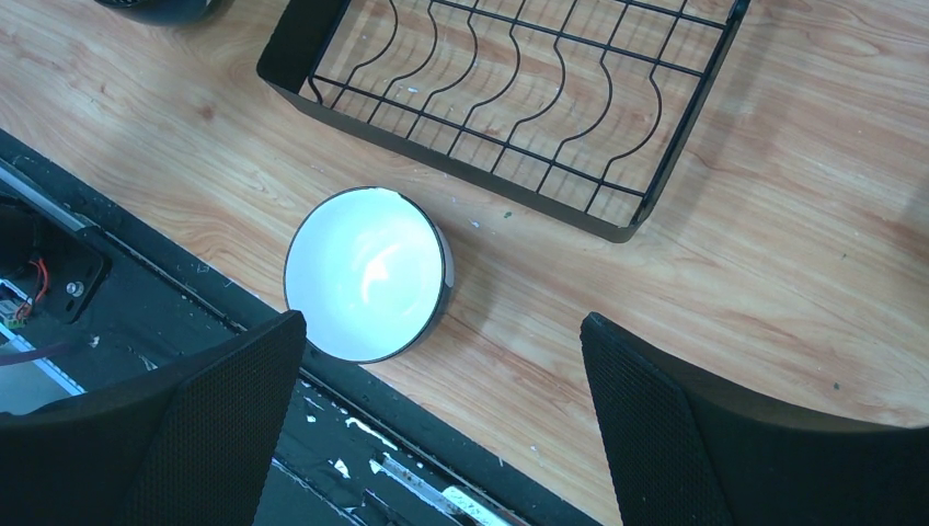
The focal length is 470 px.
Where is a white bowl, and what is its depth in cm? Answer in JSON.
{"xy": [369, 269], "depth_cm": 34.4}
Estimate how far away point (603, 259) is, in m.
0.33
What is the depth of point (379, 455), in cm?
35.1
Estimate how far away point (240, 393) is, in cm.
10.6
